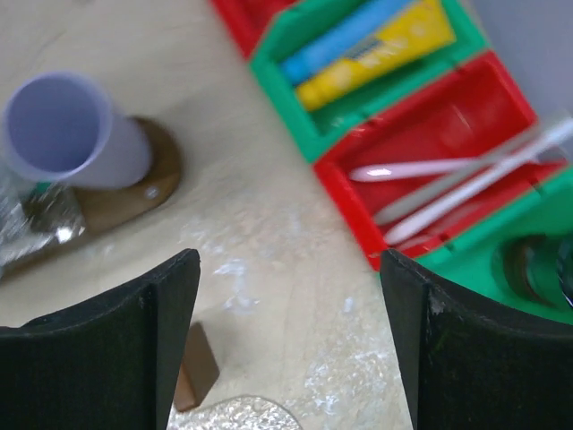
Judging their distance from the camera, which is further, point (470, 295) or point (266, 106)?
point (266, 106)

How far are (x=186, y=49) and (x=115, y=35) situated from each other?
84mm

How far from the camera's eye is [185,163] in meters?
0.378

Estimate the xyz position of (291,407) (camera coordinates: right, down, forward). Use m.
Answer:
(-0.001, 0.189, 0.353)

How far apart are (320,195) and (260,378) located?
197 mm

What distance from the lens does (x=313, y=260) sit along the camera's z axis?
36.5 cm

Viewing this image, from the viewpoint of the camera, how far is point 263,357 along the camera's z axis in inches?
14.09

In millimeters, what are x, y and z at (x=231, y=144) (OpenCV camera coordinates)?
(-66, -81, 378)

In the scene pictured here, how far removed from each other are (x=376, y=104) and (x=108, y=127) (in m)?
0.210

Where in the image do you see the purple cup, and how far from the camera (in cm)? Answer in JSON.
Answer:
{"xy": [67, 130], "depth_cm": 29.1}

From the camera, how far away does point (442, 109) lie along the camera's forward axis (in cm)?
35.7

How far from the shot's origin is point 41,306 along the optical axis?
367 millimetres

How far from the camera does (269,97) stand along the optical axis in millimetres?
349

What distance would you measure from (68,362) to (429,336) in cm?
8.6

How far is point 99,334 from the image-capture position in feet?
0.238

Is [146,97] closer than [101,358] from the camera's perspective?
No

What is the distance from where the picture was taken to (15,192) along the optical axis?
27.7 centimetres
